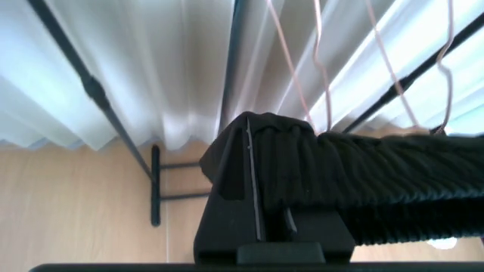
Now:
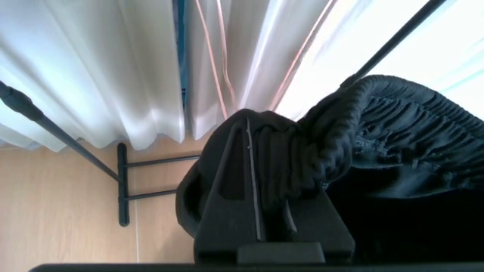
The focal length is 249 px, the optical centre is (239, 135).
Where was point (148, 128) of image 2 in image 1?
[184, 128]
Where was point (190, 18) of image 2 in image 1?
[247, 19]
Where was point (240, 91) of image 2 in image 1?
[280, 95]
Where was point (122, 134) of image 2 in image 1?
[158, 134]
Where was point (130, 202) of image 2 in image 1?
[162, 203]
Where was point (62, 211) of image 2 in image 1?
[97, 209]
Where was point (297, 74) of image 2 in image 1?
[337, 80]
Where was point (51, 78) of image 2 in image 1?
[106, 76]
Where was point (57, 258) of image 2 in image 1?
[91, 253]
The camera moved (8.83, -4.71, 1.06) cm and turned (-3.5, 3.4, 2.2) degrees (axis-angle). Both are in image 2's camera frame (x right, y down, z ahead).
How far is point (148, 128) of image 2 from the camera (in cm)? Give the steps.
Same point in image 1: (184, 128)
Lens distortion: small
Without the rotation = (184, 128) rotated by (3.5, -3.4, -2.2) degrees = (168, 115)
Parallax in x = 168 - 148 = 20 px
Pixels from centre = 168 - 239 = -71 px
Depth = (focal length · move right - pixels from centre · move ahead) / parallax = (249 · 8.83 - (-71) · 1.06) / 20 = (2198.67 - (-75.26)) / 20 = 2273.93 / 20 = 113.7 cm
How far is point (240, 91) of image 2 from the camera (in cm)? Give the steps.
Same point in image 1: (280, 95)
Lens distortion: small
Without the rotation = (280, 95) rotated by (3.5, -3.4, -2.2) degrees = (263, 78)
Parallax in x = 263 - 240 = 23 px
Pixels from centre = 263 - 239 = 24 px
Depth = (focal length · move right - pixels from centre · move ahead) / parallax = (249 · 8.83 - 24 · 1.06) / 23 = (2198.67 - 25.44) / 23 = 2173.23 / 23 = 94.5 cm
